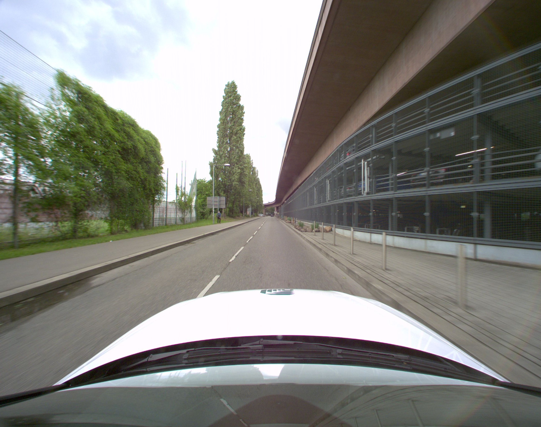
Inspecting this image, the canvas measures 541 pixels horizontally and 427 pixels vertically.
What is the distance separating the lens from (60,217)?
9659mm

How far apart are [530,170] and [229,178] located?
3918cm

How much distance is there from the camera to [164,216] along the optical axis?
66.8ft

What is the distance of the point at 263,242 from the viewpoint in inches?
442

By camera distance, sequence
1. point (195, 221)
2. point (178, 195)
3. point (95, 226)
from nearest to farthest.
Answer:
point (95, 226)
point (178, 195)
point (195, 221)

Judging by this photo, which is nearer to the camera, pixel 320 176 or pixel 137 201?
pixel 137 201

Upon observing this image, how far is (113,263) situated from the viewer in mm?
6041

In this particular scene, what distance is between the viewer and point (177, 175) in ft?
76.0

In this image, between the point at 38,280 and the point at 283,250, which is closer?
the point at 38,280

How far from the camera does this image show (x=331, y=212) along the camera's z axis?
53.1 feet

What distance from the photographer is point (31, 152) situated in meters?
8.03

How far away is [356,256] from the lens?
6.55 metres

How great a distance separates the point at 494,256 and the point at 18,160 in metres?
17.3

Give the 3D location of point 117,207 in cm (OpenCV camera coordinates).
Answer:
(-1041, -35, 1346)

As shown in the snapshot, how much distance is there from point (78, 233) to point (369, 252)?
14051 millimetres

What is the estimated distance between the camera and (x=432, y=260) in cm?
634

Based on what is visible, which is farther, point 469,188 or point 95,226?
point 95,226

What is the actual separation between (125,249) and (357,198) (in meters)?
11.6

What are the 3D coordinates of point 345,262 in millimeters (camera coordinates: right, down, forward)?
(1989, 1388, 5684)

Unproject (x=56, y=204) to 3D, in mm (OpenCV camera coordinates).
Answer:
(-9767, -372, 9065)

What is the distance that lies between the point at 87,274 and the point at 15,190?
6462mm

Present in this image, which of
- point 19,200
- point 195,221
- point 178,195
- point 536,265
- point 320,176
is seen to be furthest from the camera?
point 195,221

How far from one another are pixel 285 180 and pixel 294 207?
10.9 m
